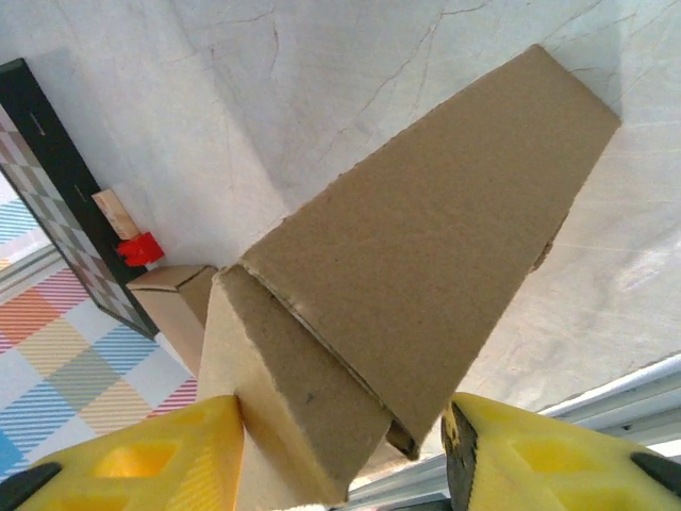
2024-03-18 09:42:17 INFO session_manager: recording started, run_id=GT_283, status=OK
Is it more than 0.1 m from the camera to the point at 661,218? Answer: yes
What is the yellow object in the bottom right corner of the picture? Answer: A gripper finger
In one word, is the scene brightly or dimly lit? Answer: Brightly
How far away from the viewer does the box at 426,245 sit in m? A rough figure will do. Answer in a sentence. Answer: It's 0.09 m away.
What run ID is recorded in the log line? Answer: GT_283
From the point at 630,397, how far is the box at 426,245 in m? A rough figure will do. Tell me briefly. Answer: Looks like 0.19 m.
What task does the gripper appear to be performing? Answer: Grasping a cardboard box
